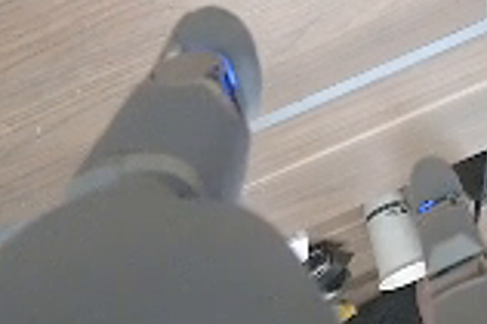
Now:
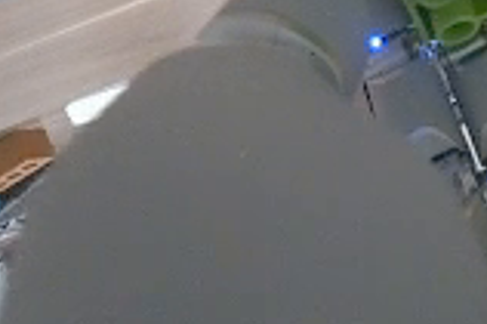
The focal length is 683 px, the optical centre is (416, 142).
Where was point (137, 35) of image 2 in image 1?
[315, 186]
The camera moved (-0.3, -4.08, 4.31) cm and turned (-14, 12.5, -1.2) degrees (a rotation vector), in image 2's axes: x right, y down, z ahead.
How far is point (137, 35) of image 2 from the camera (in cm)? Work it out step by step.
Match in image 1: (315, 186)
Lens distortion: small, but non-square pixels can throw off triangulation
Depth ~ 59.9 cm
